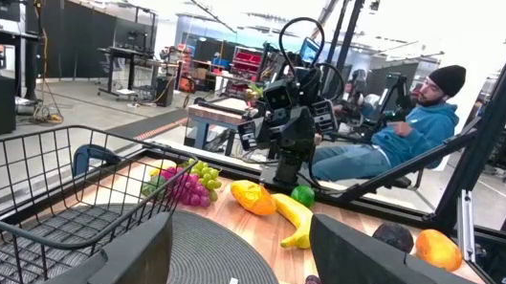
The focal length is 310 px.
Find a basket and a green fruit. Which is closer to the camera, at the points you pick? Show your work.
Basket: at (29, 199), depth ≈ 46.2 cm
Green fruit: at (303, 194), depth ≈ 65.2 cm
Compare the depths: 46.2 < 65.2
Answer: basket
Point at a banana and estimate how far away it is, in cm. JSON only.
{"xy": [297, 213], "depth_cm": 57.6}
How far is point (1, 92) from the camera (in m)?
3.021
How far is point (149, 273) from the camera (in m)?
0.080
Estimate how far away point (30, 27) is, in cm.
405.8
